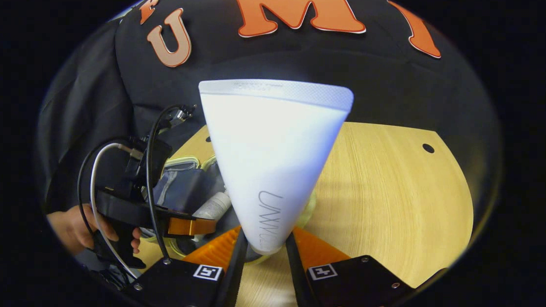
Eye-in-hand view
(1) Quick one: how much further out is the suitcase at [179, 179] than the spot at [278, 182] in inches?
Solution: 12.7 inches
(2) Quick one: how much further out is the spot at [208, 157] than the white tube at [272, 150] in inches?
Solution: 18.0 inches
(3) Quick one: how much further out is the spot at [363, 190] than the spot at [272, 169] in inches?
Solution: 10.2 inches
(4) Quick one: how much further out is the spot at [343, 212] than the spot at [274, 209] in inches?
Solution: 8.3 inches
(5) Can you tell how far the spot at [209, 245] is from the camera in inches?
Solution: 3.7 inches
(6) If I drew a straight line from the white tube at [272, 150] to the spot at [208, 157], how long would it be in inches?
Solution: 20.1 inches
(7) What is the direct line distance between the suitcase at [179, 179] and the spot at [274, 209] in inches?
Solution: 16.2 inches
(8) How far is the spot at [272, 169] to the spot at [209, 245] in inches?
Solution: 3.7 inches
